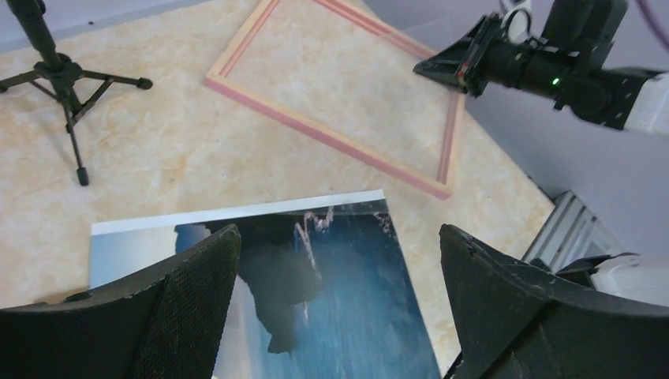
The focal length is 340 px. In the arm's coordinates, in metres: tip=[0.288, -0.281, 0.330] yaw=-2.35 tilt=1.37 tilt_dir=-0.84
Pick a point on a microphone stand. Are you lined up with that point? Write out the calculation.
Microphone stand: at (57, 69)
Spot straight below the gripper: (258, 322)
Error right in the picture ~ -0.252 m
Error up in the picture ~ 0.229 m
Picture right, in the arm's axes = (cos(yaw), sin(yaw)) = (cos(-2.35), sin(-2.35)) = (-0.703, -0.711)
Picture up, in the arm's axes = (-sin(yaw), cos(yaw)) = (0.711, -0.703)
Move = error right * picture right + error up * picture up = -0.252 * (-0.703, -0.711) + 0.229 * (0.711, -0.703) = (0.340, 0.018) m
Goal = tip + move = (0.288, -0.281) + (0.340, 0.018) = (0.628, -0.263) m
Length of the move = sqrt(0.340**2 + 0.018**2) = 0.340 m
Lined up (within 0.02 m)? 0.340 >= 0.02, so no
